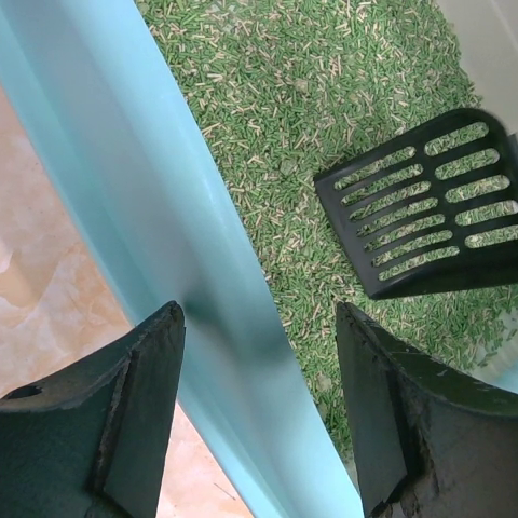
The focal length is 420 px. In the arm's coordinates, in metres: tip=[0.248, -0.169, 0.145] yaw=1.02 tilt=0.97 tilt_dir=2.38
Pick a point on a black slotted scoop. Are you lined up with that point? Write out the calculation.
Black slotted scoop: pixel (437, 205)
Going straight down, the gripper lands at: (260, 313)
Gap right in the picture ≈ 0.126 m
Gap up in the picture ≈ 0.057 m
Picture right, in the arm's axes = (cos(yaw), sin(yaw)) = (cos(1.02), sin(1.02)) = (0.523, 0.852)
Picture up, in the arm's axes = (-sin(yaw), cos(yaw)) = (-0.852, 0.523)
Move = gap right · picture right + gap up · picture up = 0.126 · (0.523, 0.852) + 0.057 · (-0.852, 0.523) = (0.017, 0.137) m
Goal = tip + move = (0.248, -0.169) + (0.017, 0.137) = (0.265, -0.032) m
Length of the move = √(0.017² + 0.137²) = 0.138 m
Lined up (within 0.02 m)? 0.138 ≥ 0.02, so no
